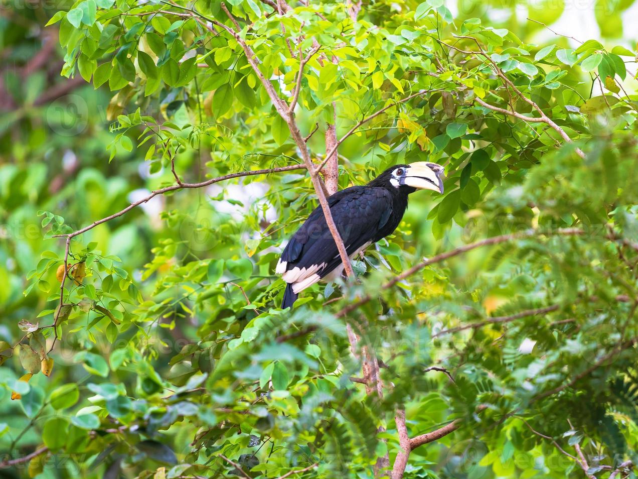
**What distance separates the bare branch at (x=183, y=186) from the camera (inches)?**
149.1in

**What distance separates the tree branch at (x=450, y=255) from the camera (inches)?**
97.1in

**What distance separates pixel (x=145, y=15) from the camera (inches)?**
148.8in

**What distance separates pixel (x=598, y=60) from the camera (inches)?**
140.9in

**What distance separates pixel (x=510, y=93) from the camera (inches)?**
148.9in

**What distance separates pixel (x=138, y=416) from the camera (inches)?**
103.8in

